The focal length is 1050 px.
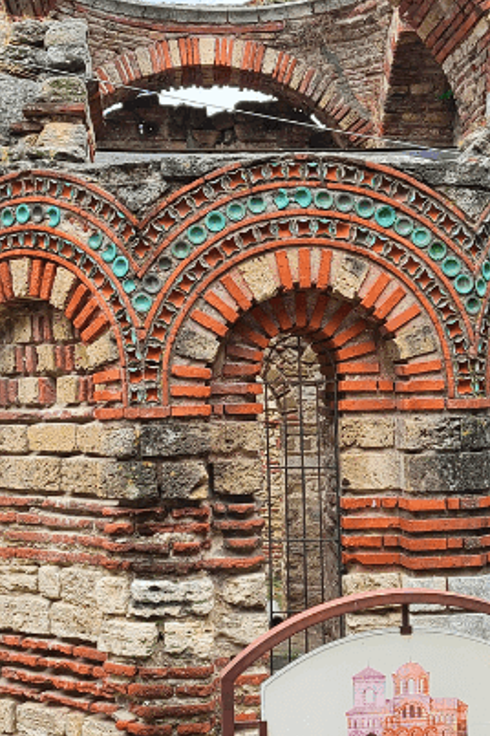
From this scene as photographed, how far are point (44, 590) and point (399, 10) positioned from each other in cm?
646

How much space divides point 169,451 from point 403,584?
1.42m

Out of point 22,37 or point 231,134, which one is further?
point 231,134

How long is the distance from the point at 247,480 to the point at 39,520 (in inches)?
49.5

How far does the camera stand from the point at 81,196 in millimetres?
5535

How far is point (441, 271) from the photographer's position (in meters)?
5.46

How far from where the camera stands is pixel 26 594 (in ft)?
19.8

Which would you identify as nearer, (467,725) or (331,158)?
(467,725)

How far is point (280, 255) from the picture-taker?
5419mm

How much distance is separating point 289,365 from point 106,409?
14.6 ft

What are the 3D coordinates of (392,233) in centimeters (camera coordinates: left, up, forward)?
(-77, 70, 544)

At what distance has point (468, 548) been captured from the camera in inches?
215

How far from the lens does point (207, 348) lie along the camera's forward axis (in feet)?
17.8

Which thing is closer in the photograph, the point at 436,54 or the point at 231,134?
the point at 436,54

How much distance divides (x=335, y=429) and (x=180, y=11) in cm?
896

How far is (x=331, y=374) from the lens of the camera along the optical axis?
5.86 meters

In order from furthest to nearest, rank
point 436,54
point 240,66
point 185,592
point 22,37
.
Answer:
point 240,66
point 436,54
point 22,37
point 185,592

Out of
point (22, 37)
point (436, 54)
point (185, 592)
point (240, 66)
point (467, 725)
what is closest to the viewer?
point (467, 725)

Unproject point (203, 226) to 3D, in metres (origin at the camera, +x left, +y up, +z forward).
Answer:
(0.21, 0.73, 5.42)

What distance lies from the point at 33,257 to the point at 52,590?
1834mm

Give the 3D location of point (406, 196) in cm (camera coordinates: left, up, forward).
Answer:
(-85, 90, 546)

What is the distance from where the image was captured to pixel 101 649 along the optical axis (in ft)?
18.1

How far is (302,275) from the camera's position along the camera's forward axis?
17.8ft
